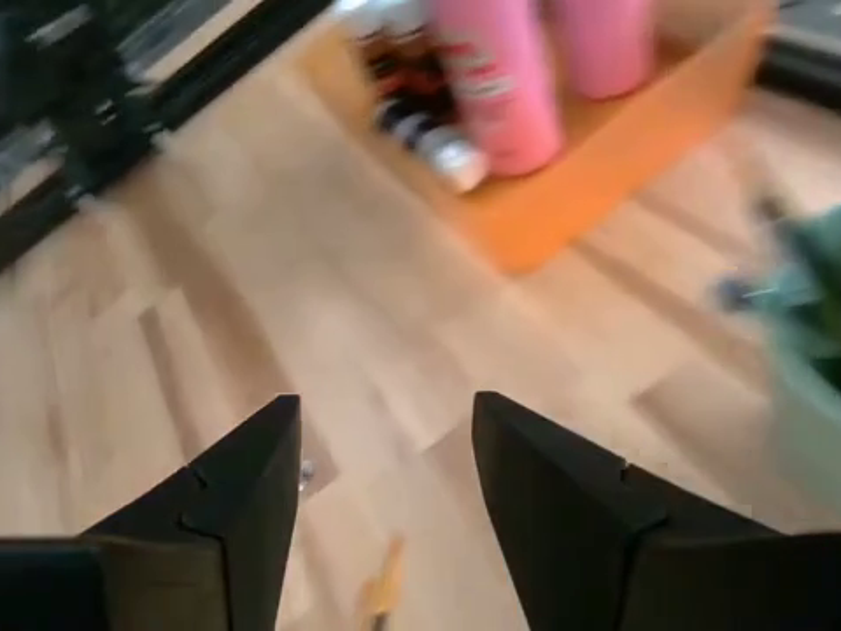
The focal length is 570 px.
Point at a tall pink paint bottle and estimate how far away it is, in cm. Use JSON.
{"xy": [489, 28], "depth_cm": 27.9}
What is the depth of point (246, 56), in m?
0.600
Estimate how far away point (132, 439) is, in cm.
39.7
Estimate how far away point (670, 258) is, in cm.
29.3
